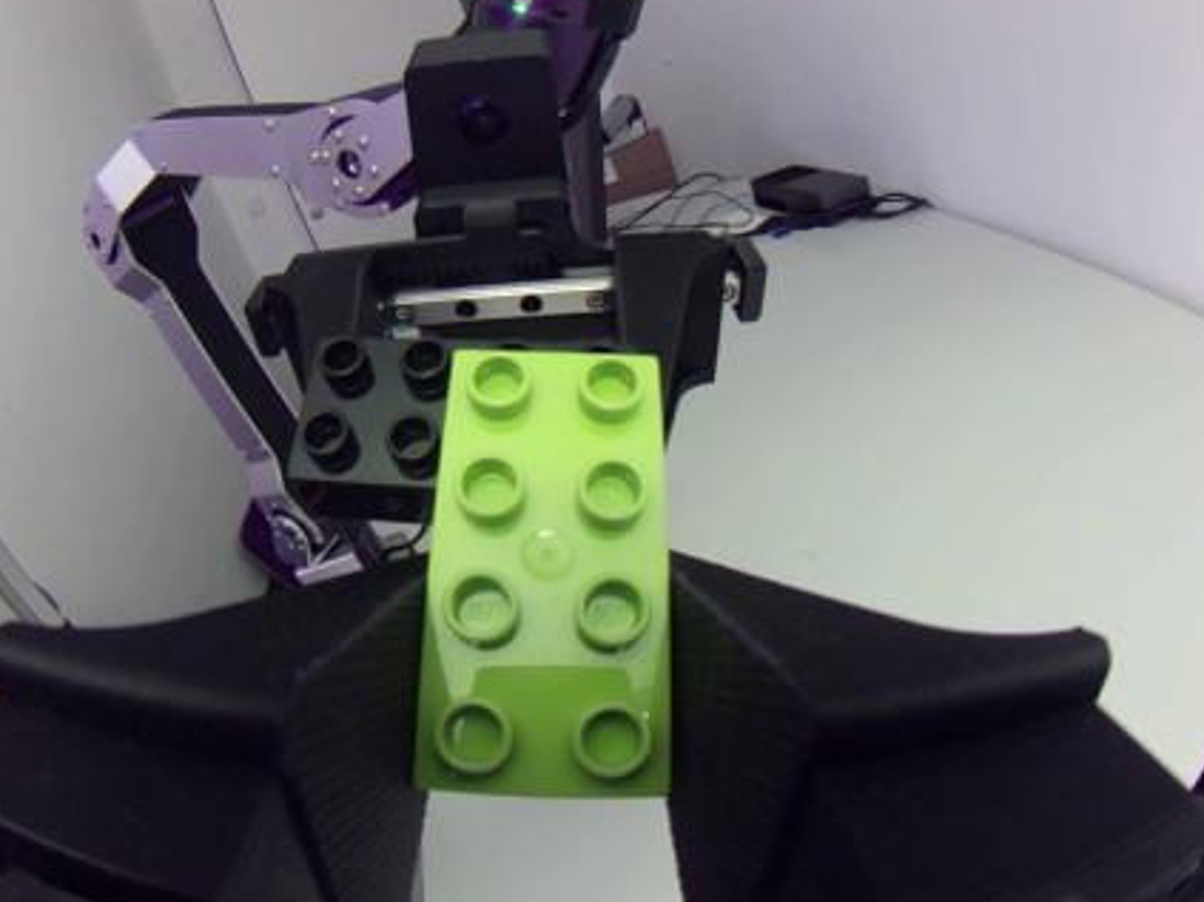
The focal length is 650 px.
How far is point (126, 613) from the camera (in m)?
1.200
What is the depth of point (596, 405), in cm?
9.8
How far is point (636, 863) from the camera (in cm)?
28.7
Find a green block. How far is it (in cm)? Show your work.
Location: (545, 621)
Edge pixels: (431, 573), (667, 573)
Span in pixels = 667 - 431 = 236 px
Physical span ≈ 3.4 cm
Depth = focal length · physical span / span in pixels = 650 · 3.4 / 236 = 9.4 cm
